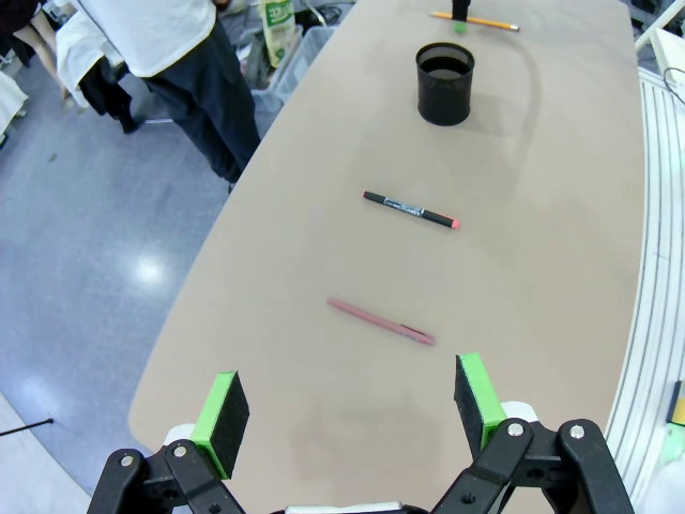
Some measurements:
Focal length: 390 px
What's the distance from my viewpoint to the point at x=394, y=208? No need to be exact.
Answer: 51 cm
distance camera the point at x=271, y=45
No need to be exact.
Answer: 173 cm
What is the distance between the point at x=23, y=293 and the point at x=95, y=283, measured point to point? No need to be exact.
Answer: 74 cm
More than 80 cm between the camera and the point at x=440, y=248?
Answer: No
